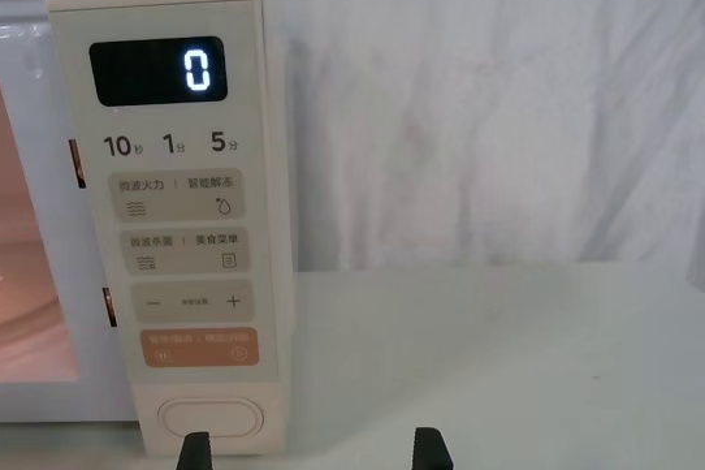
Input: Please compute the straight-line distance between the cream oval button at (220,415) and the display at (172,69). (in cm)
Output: 17.5
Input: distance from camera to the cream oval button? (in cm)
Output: 27.8
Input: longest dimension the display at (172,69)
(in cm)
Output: 5.1
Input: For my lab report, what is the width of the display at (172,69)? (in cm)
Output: 2.4
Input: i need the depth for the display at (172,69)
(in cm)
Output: 19.9
